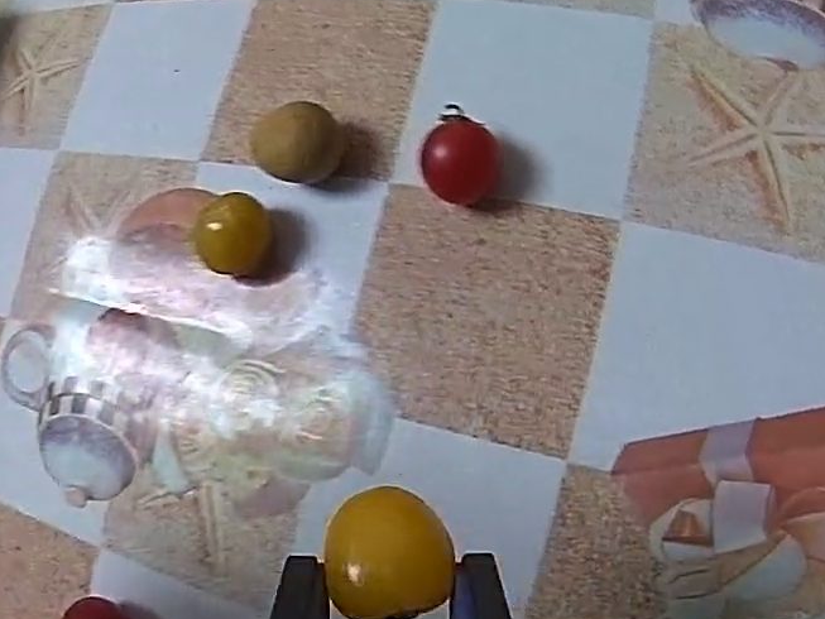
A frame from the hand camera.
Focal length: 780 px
To get the red cherry tomato near 463,153 over to the yellow tomato near 392,558, would it have to move closer to the camera or farther from the camera?
A) closer B) farther
A)
For moving the yellow tomato near 392,558 to the red cherry tomato near 463,153, state the direction in the image: up or down.
A) up B) down
A)
Is the red cherry tomato near 463,153 narrow enough for the fingers, given they open to 1 centimeter?
A) Yes B) No
B)
